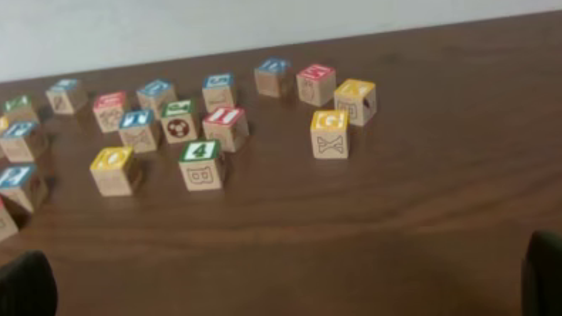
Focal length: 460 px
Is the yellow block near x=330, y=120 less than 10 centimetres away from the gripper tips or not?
No
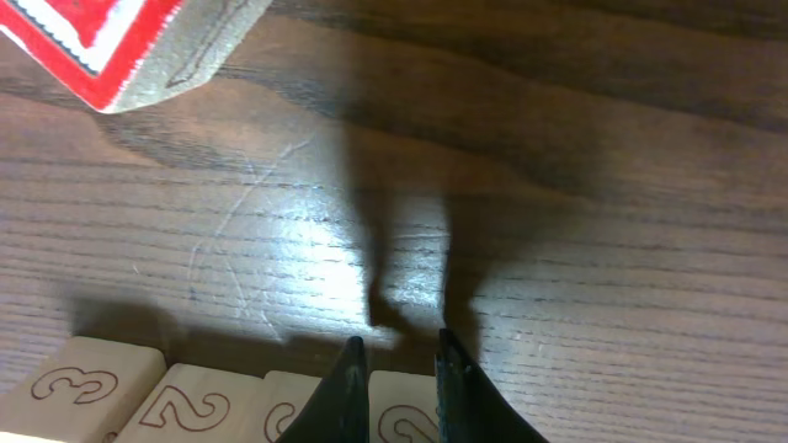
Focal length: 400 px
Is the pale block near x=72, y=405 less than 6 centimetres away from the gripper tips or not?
No
